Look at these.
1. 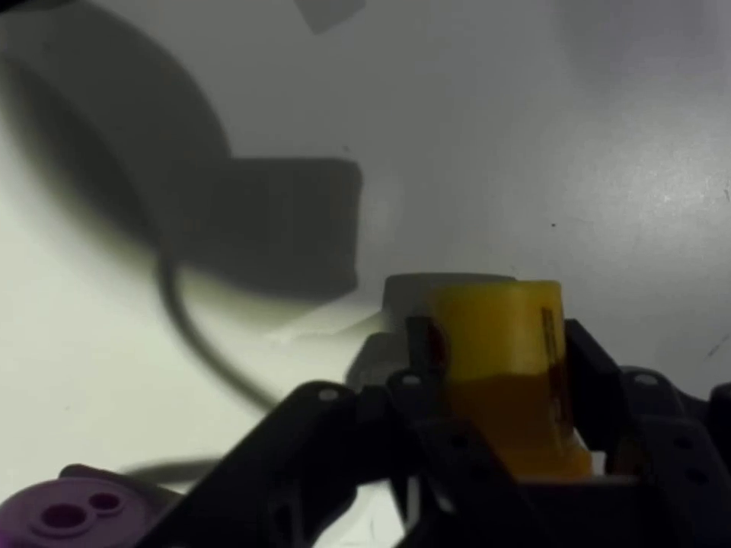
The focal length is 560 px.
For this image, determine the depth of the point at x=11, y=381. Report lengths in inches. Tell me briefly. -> 7.6 in.
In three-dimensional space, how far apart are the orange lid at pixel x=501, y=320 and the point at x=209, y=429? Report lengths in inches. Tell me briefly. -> Roughly 4.2 in in a straight line.
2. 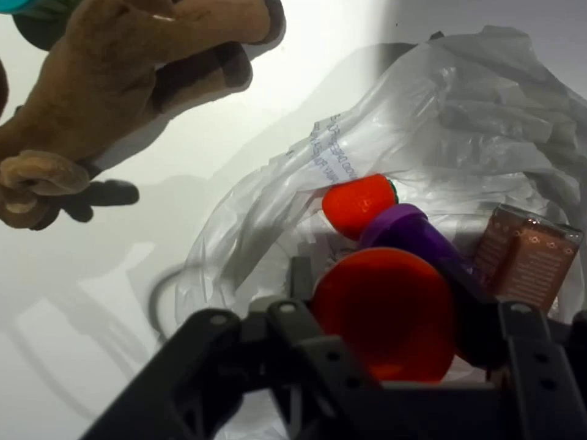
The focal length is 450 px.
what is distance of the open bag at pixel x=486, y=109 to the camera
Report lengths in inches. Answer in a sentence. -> Its depth is about 10.7 in.
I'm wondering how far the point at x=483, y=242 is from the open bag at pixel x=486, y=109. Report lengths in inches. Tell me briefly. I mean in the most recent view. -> About 3.5 in, straight-line.
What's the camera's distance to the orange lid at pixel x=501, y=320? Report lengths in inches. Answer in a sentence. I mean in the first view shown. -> Its depth is about 5.8 in.
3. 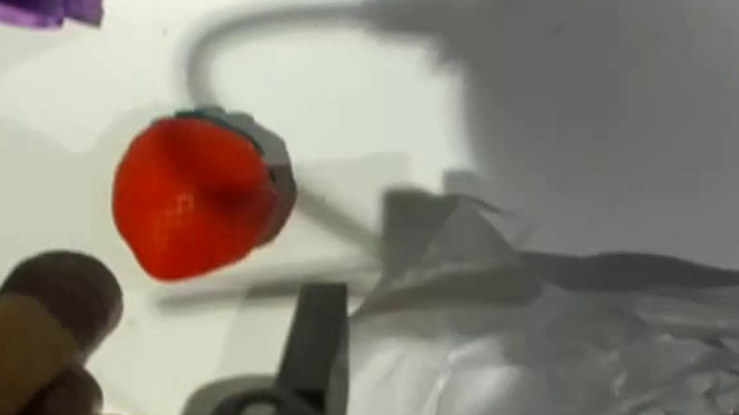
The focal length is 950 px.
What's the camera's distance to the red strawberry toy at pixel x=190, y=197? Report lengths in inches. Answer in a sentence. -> The camera is 10.4 in from the red strawberry toy at pixel x=190, y=197.
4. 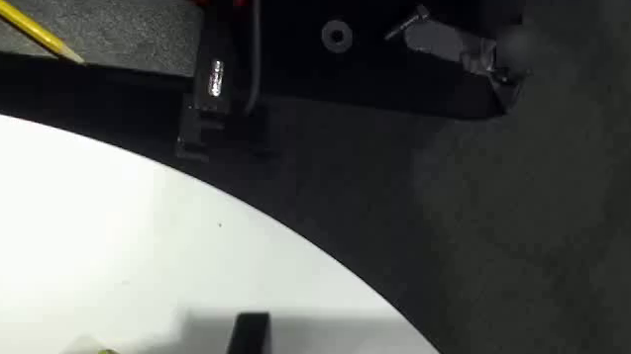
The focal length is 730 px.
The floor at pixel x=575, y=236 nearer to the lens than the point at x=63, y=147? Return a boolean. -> False
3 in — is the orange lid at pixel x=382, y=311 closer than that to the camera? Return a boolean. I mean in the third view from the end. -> False
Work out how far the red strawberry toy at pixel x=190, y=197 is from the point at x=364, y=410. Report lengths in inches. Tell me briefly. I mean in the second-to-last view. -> Close to 3.2 in.
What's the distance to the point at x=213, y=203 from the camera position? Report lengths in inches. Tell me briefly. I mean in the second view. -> About 12.6 in.
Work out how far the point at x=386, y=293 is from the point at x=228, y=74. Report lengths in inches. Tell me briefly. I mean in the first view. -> ~3.3 in
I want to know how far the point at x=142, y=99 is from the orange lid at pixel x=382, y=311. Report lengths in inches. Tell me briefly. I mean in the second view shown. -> Looks like 7.4 in.
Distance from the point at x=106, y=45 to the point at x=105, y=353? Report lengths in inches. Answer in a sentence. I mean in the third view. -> My estimate is 4.1 in.
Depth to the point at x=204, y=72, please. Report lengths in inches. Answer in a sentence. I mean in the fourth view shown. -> The point at x=204, y=72 sits about 16.1 in away.
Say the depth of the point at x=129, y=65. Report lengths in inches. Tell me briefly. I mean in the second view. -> Approximately 8.9 in.
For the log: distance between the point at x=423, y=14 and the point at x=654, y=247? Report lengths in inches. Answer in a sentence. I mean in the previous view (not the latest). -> My estimate is 4.3 in.
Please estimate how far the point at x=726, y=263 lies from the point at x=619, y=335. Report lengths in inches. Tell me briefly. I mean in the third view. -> Roughly 2.2 in in a straight line.
